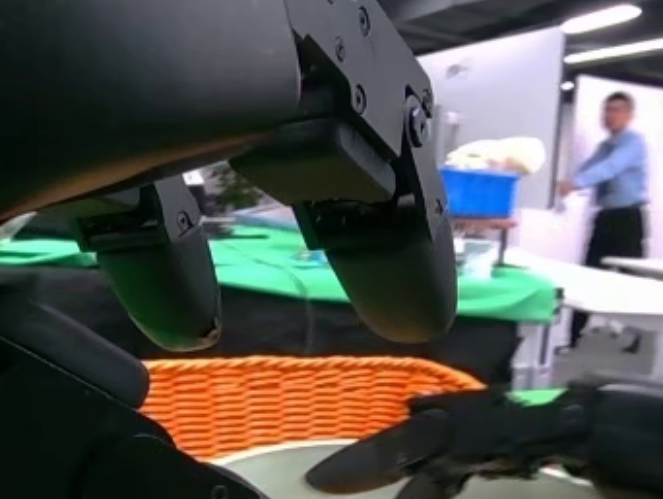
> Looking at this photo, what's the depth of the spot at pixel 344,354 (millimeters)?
1050 mm
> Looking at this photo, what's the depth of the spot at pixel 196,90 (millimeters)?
90 mm
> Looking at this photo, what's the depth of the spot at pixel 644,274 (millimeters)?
2652 mm
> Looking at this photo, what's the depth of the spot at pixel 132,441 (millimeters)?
114 mm
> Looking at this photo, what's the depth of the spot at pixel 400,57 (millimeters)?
163 mm
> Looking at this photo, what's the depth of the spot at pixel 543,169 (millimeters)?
1516 mm
